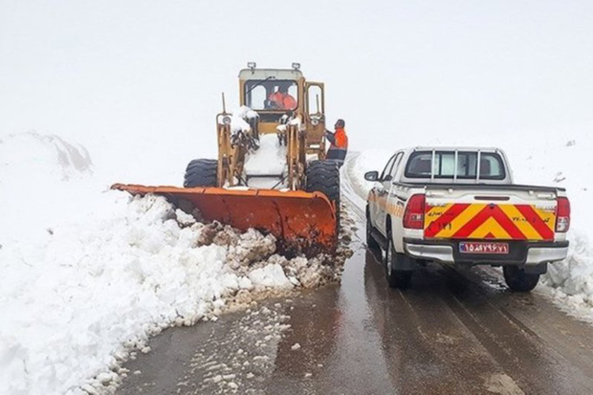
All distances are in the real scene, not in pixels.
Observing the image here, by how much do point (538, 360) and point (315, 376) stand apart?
6.39 ft

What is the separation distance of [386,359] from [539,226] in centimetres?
243

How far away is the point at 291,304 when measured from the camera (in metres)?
5.66

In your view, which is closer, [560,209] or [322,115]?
[560,209]

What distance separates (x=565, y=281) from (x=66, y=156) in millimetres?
26275

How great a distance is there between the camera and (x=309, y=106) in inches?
411

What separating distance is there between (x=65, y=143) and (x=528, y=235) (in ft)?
93.8

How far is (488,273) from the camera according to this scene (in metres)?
7.25

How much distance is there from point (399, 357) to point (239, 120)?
16.7 ft

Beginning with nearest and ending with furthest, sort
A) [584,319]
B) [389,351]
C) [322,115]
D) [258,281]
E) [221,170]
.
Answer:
[389,351] → [584,319] → [258,281] → [221,170] → [322,115]

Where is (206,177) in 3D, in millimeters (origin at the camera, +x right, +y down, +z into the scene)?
(-1517, -337, 8414)

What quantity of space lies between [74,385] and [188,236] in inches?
124

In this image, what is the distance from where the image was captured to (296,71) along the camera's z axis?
400 inches

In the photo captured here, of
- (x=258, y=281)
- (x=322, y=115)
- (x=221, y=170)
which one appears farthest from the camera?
(x=322, y=115)

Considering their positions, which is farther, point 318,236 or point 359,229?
point 359,229

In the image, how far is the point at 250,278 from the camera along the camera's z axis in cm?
622

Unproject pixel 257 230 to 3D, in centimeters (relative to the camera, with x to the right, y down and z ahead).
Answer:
(-55, 46, 716)

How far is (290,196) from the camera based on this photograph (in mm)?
6566

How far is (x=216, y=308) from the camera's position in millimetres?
5355

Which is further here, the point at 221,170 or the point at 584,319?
the point at 221,170

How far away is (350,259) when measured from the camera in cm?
795

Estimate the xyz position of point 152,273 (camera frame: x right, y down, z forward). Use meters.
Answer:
(-1.57, 0.82, 5.45)

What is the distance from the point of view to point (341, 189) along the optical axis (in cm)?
1855
